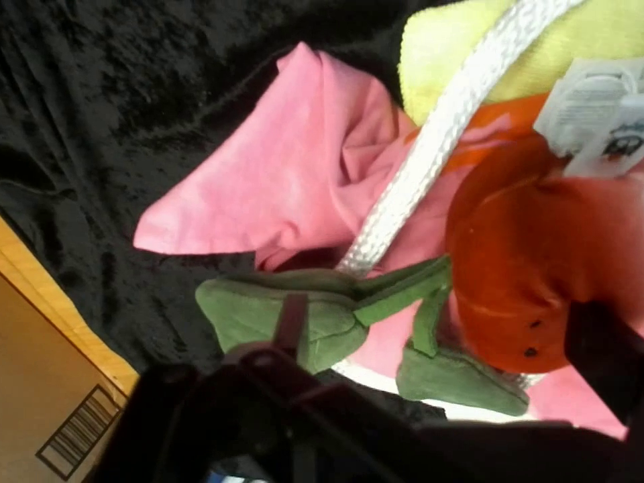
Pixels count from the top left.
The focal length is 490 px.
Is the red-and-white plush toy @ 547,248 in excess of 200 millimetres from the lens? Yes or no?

No

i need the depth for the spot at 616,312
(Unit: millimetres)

Approx. 148 millimetres

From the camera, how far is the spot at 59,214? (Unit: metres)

Approx. 0.360 metres

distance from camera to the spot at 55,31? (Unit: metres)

Approx. 0.274 metres

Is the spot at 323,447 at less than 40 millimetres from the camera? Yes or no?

No

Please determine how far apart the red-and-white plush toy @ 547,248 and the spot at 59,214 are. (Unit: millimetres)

Approx. 331 millimetres

